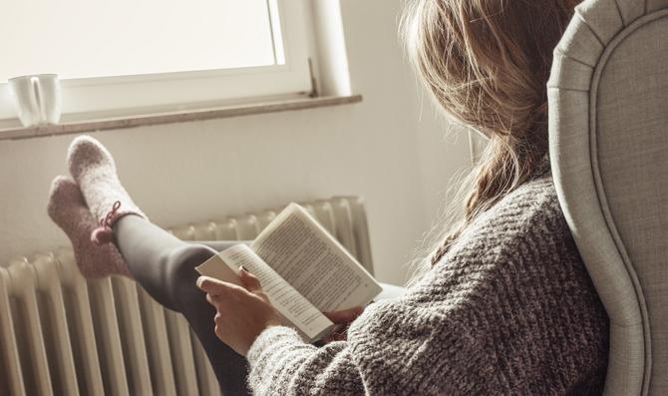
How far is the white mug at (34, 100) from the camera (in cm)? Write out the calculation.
Edge pixels: (34, 74), (34, 126)
Physical size ≈ 10.4 cm
Apparent size = 126 - 74 = 52 px
Focal length ≈ 720 px
Depth = focal length × physical size / apparent size = 720 × 10.4 / 52 = 144.0 cm
